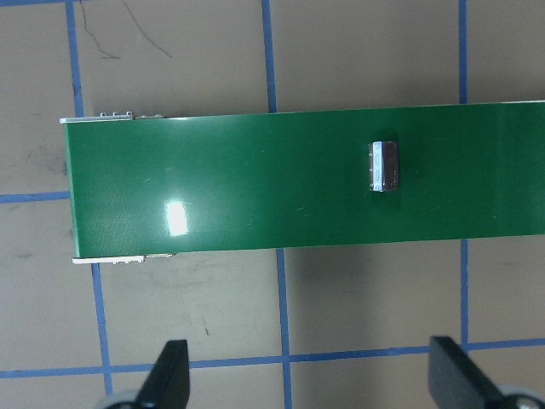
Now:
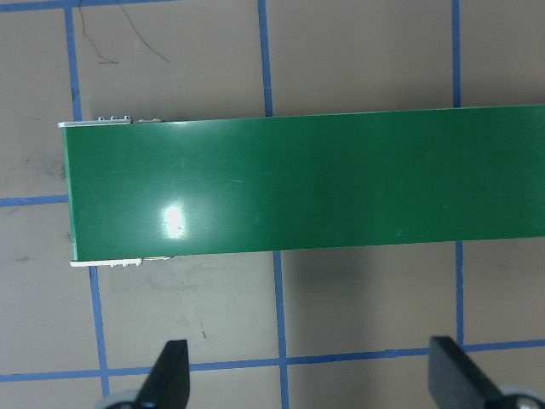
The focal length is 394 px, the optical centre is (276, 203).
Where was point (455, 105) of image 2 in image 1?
[460, 100]
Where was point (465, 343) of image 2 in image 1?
[469, 341]
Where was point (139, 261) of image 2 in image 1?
[141, 258]
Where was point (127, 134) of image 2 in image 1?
[129, 130]
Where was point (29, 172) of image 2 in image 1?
[31, 168]
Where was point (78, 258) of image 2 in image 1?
[80, 255]
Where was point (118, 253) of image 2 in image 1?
[121, 250]
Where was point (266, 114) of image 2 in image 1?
[270, 110]
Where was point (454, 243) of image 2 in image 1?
[459, 241]
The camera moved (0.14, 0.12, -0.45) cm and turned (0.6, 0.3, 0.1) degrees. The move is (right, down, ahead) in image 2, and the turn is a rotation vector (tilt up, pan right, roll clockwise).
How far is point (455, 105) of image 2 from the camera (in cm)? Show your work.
In image 1: (460, 100)
Lens distortion: small
With the camera's turn undone = (460, 100) rotated by (-0.6, -0.3, -0.1) degrees = (457, 104)
Disparity in x = 457 − 455 = 2 px, too small to triangulate
Estimated depth ≈ 50.6 cm
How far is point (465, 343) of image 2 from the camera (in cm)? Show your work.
In image 1: (469, 341)
Lens distortion: small
With the camera's turn undone = (469, 341) rotated by (-0.6, -0.3, -0.1) degrees = (467, 345)
Disparity in x = 467 − 465 = 2 px, too small to triangulate
Estimated depth ≈ 53.1 cm
